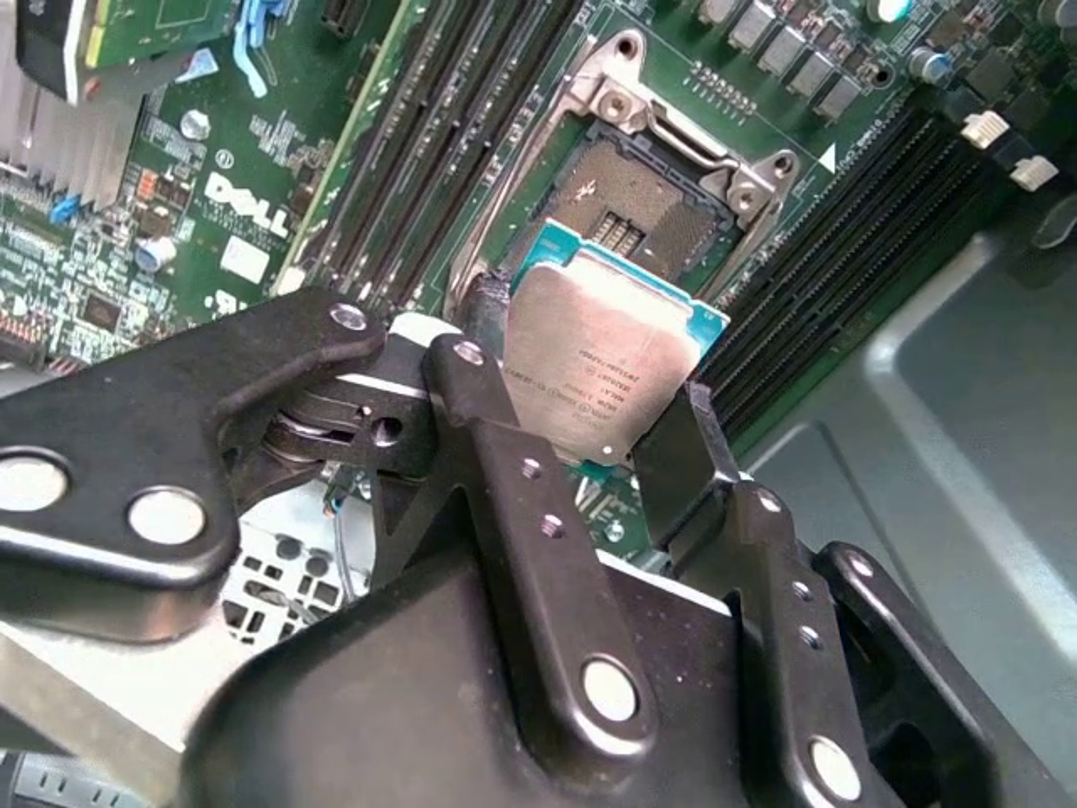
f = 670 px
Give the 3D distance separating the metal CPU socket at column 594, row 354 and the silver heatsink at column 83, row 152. About 6.2 inches
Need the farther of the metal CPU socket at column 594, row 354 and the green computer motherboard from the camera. The green computer motherboard
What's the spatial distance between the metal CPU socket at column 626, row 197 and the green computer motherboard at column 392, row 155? About 2.7 inches
